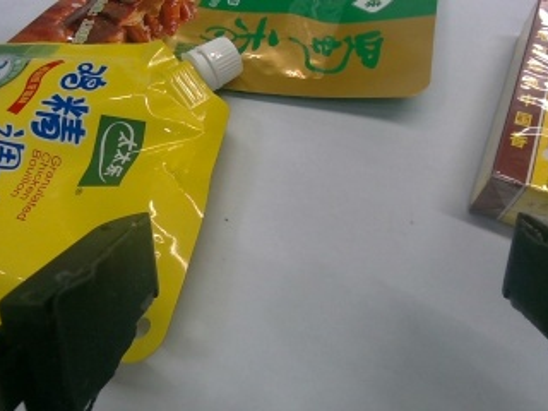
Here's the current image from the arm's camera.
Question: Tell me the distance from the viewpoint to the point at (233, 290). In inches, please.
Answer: 5.5

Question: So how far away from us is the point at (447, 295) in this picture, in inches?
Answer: 5.1

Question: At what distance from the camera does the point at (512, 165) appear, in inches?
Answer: 4.9

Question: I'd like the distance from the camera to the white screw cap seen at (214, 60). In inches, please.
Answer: 7.0

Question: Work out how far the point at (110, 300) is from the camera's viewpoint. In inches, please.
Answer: 2.9

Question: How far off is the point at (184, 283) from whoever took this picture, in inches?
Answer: 5.6

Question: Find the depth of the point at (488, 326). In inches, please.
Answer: 4.8

